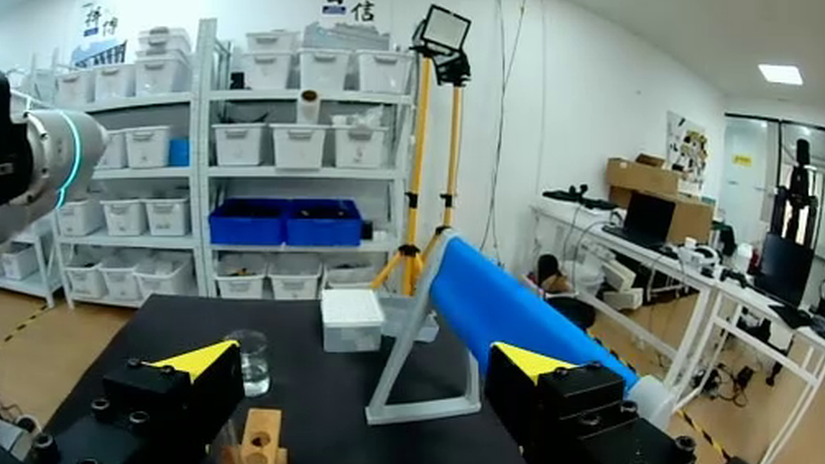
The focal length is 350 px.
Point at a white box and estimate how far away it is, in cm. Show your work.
Position in the image: (350, 313)
Opposite edges: (322, 320), (383, 320)
Size in pixels = 383 − 322 = 61 px
Actual size ≈ 10.4 cm
Depth = focal length × actual size ÷ size in pixels = 350 × 10.4 ÷ 61 = 59.7 cm
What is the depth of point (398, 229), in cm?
222.9
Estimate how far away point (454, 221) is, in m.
2.57
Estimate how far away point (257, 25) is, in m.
2.03
